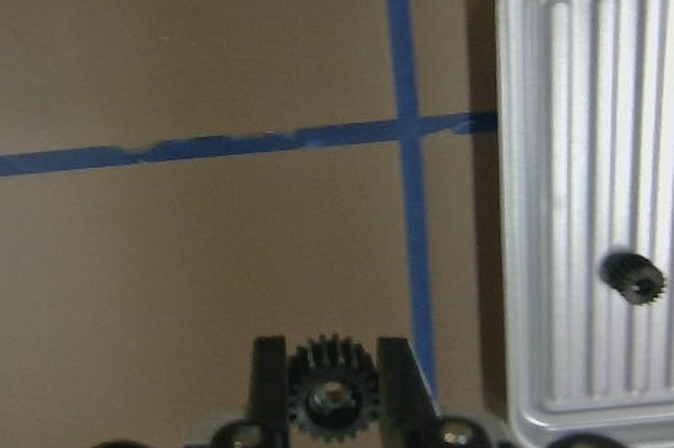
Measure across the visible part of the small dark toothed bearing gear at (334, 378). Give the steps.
Physical size ~ 2.2 cm
Edges: (334, 336), (334, 438)
Size in pixels = 438 - 336 = 102 px
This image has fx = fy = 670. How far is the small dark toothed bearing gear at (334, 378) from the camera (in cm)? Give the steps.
Depth = focal length * physical size / size in pixels = 670 * 2.2 / 102 = 14.5 cm
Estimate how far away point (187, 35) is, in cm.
29.4
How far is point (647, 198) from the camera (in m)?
0.313
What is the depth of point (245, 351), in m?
0.341
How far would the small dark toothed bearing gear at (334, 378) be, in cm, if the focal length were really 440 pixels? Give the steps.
Depth = focal length * physical size / size in pixels = 440 * 2.2 / 102 = 9.5 cm
